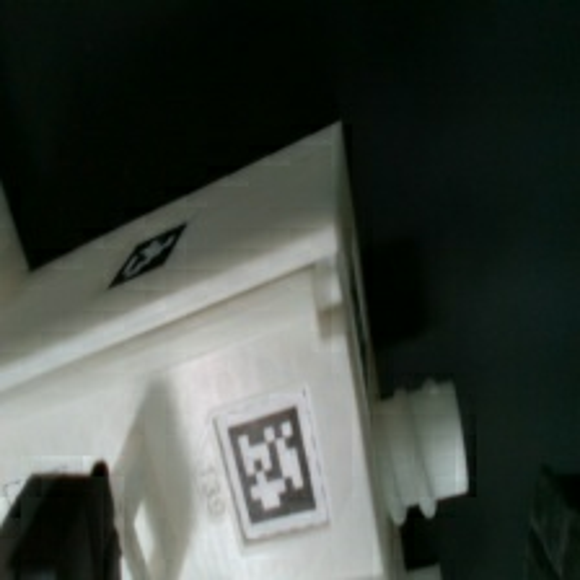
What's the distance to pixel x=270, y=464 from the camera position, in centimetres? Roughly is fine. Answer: 11
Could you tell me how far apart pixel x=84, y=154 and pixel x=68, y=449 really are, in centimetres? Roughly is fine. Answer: 7
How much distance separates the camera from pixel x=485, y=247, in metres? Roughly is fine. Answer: 0.15
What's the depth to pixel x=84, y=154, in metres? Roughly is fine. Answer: 0.16
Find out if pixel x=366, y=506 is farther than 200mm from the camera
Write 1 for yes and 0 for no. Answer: 0
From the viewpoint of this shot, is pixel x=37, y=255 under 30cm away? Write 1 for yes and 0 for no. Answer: 1
